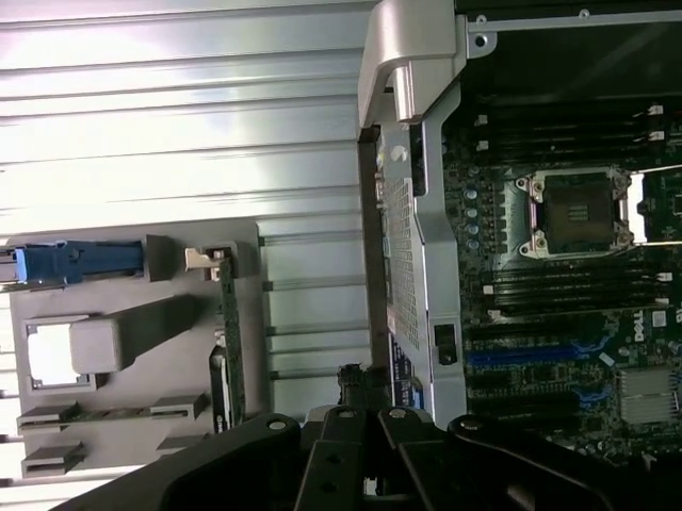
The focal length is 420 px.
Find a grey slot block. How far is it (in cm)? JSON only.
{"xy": [108, 343], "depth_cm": 22.2}
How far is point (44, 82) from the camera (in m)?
0.363
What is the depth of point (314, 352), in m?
0.370
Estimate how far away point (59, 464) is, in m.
0.340
